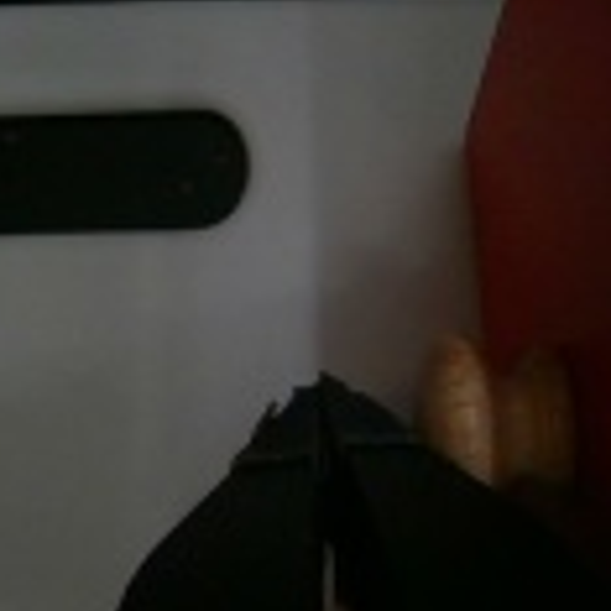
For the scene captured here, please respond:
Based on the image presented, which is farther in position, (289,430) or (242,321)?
(242,321)

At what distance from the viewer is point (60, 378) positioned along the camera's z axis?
0.575 feet

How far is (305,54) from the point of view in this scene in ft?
0.647

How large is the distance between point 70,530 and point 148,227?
0.053 meters

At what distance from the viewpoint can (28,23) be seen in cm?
19.7

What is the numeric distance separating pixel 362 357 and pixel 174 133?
5.9 centimetres

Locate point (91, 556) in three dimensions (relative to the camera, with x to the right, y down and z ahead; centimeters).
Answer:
(-4.4, 3.9, 16.6)

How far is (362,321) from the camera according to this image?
18.1cm

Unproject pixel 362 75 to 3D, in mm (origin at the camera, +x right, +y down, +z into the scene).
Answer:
(14, -41, 196)

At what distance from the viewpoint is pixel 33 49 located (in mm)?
195

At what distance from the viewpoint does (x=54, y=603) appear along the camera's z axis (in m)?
0.164

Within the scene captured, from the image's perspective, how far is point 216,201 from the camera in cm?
18.6

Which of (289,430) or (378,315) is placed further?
(378,315)

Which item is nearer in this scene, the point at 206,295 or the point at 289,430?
the point at 289,430

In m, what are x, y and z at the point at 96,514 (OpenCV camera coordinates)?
(-0.043, 0.033, 0.168)

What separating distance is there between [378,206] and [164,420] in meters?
0.060

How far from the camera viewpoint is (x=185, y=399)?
0.575 feet

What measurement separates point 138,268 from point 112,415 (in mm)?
25

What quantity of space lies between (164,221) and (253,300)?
0.024 meters

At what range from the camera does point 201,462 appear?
0.565ft

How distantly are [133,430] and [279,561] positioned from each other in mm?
91
